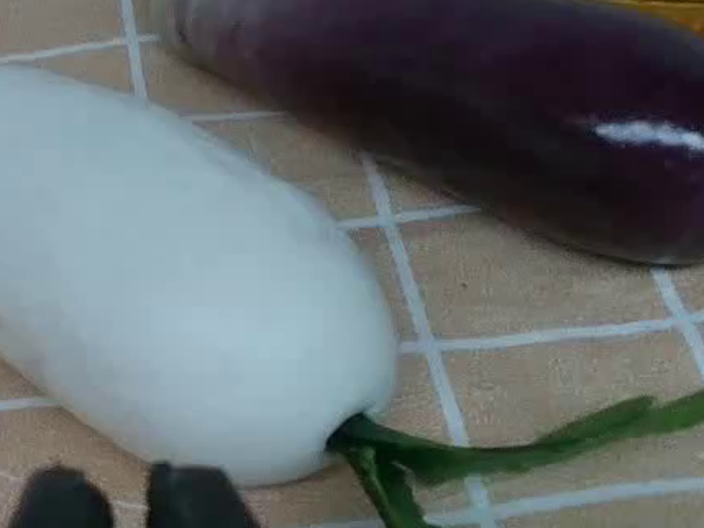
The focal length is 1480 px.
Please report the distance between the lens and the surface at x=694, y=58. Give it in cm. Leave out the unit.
29.6
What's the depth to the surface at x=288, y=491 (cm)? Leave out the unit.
27.0
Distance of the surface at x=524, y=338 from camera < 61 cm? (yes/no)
Yes
